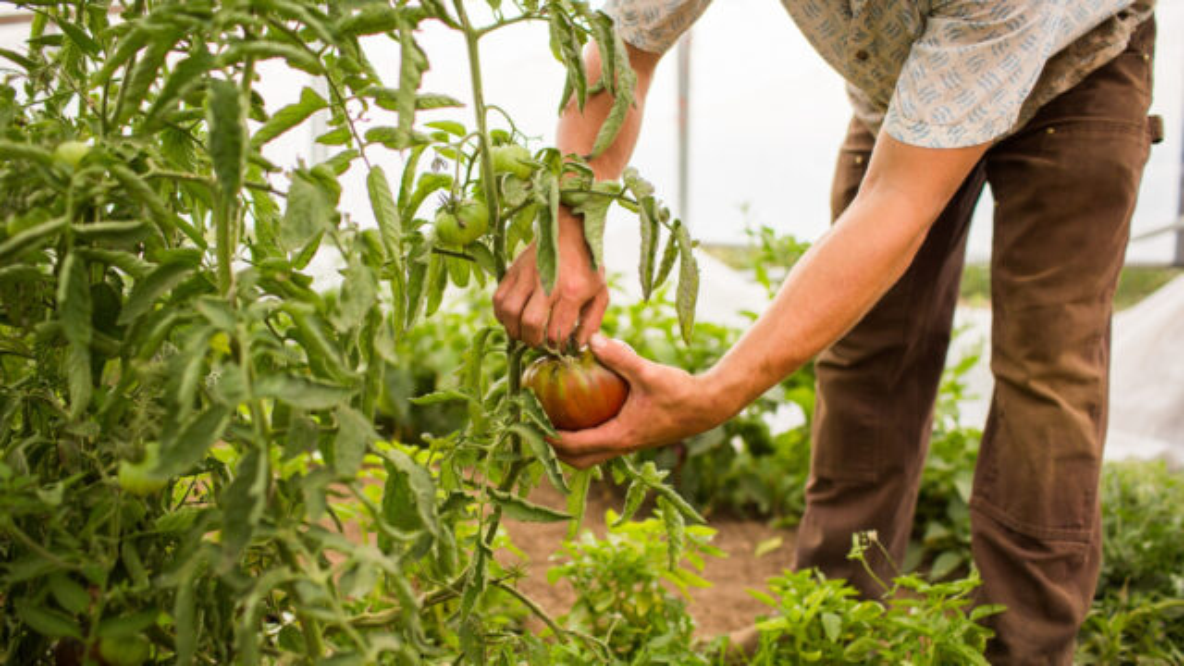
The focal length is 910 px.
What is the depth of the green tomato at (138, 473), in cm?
65.0
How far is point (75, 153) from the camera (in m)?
0.658
